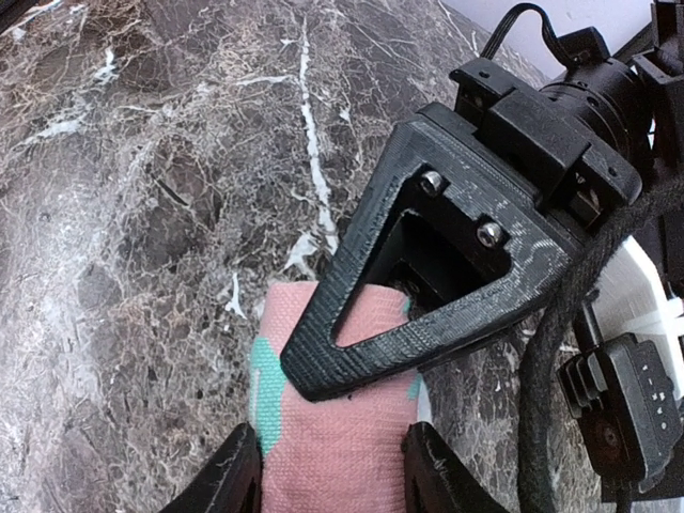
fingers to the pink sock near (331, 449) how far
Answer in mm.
14
